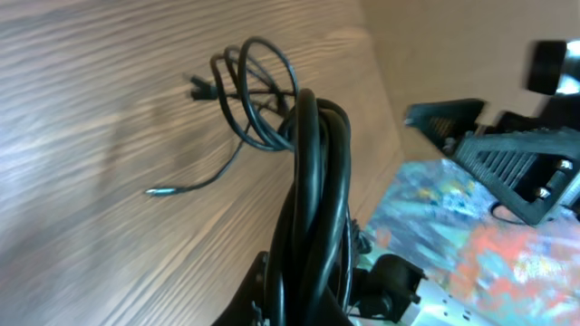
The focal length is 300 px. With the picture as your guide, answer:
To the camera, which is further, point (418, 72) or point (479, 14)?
point (418, 72)

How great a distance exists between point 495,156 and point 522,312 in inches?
44.91

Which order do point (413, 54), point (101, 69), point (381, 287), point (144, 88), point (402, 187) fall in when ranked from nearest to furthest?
point (101, 69), point (144, 88), point (381, 287), point (413, 54), point (402, 187)

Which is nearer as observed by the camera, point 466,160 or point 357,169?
point 466,160

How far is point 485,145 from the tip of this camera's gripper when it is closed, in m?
0.17

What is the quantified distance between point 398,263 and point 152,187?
0.36 meters

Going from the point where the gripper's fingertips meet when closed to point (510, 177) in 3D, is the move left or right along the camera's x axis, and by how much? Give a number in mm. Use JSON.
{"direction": "right", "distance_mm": 152}

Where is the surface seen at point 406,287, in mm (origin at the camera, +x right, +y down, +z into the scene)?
(164, 176, 416)

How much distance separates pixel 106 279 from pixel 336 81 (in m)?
0.55

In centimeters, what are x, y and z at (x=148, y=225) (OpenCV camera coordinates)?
(-15.5, 6.8, 31.8)

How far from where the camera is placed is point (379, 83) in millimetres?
832

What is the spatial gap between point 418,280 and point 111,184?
422 mm

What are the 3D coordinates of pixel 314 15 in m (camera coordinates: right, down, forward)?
(0.048, -0.307, 0.610)

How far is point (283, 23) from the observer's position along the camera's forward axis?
52.8 centimetres

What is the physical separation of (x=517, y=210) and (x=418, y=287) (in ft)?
0.87

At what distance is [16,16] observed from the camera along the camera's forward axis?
0.25 metres

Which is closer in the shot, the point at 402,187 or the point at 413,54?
the point at 413,54

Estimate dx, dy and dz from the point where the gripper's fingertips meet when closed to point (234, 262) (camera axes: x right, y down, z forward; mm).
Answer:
(-76, 101, 305)

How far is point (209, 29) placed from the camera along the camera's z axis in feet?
1.33

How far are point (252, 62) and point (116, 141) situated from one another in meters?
0.23

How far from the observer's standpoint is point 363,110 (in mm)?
741

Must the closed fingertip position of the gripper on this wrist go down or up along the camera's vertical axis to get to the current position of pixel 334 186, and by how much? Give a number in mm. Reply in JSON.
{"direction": "up", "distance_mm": 28}

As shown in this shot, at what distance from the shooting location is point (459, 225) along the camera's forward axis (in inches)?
38.03

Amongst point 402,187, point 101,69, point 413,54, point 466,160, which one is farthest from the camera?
point 402,187

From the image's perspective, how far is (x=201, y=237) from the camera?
1.200 feet

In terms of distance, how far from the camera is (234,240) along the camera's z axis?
40.4 cm

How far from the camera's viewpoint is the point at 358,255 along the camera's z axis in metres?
0.60
